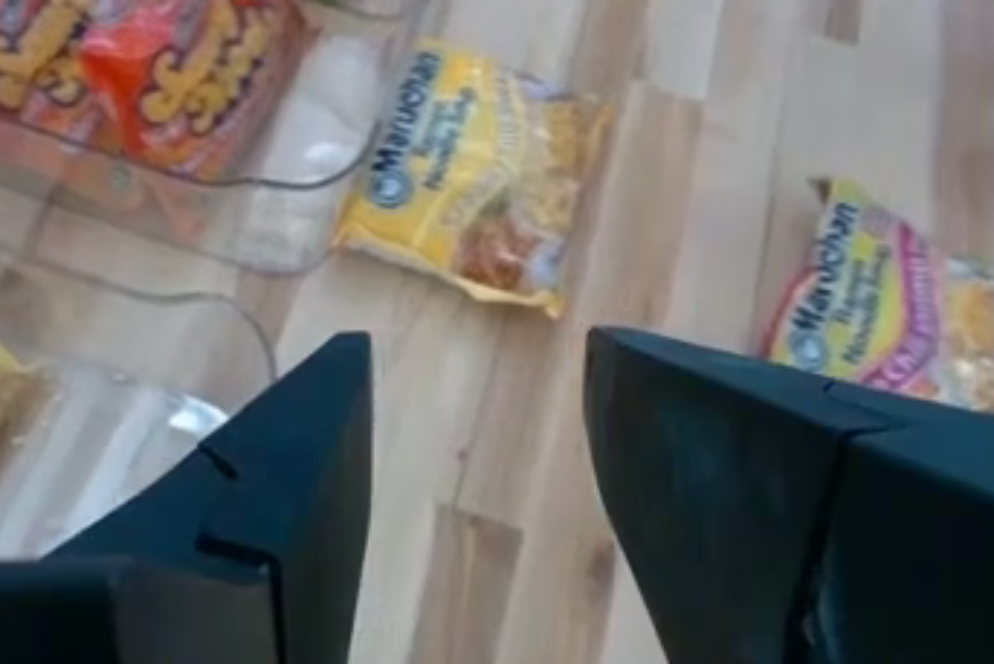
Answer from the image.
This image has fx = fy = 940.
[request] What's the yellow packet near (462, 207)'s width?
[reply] My estimate is 99 mm.
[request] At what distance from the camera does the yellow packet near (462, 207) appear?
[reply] It's about 442 mm away.
